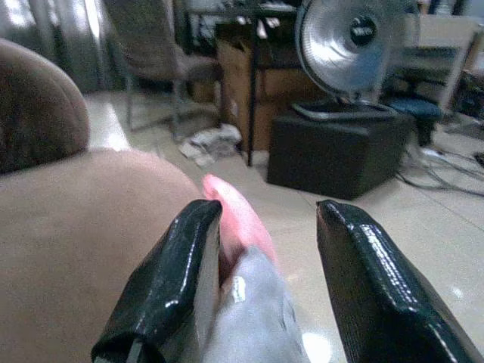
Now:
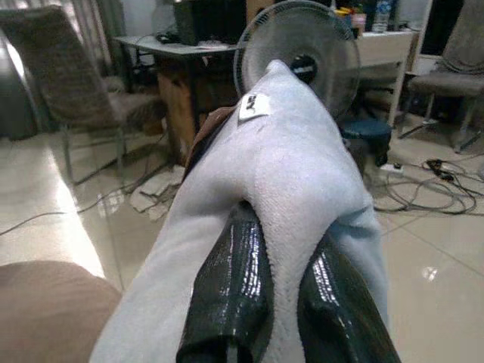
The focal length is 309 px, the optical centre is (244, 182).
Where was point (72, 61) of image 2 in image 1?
[150, 12]
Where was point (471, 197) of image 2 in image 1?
out of view
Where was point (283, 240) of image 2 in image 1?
out of view
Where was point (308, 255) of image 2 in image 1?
out of view
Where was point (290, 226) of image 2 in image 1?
out of view
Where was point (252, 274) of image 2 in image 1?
out of view
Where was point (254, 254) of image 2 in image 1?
out of view
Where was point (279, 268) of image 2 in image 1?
out of view
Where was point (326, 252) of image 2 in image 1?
on the gripper
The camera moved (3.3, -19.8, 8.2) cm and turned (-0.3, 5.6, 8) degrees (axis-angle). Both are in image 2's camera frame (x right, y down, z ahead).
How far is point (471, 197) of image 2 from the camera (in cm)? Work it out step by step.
In image 1: out of view, so can't triangulate
Estimated depth ~ 131.9 cm
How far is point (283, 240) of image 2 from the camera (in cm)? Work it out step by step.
In image 1: out of view, so can't triangulate
Estimated depth ~ 6.5 cm
